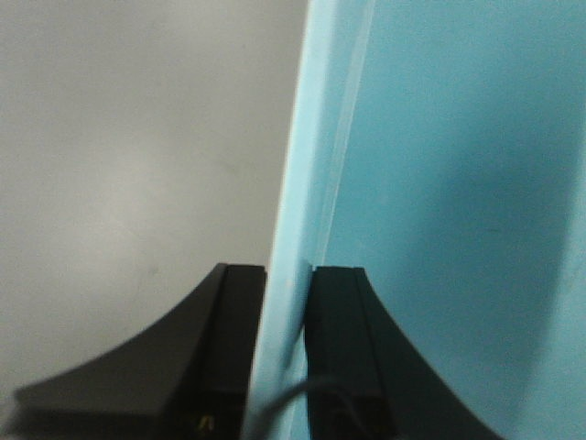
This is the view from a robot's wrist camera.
[request] What's the camera depth reading for the point at x=515, y=134? (in cm)
[reply] 20.8 centimeters
[request] the depth at the point at x=365, y=316? (in cm)
[reply] 9.3 centimeters
[request] how far away is the point at x=330, y=406 from the camera in this shot
(in cm)
[reply] 7.5 centimeters
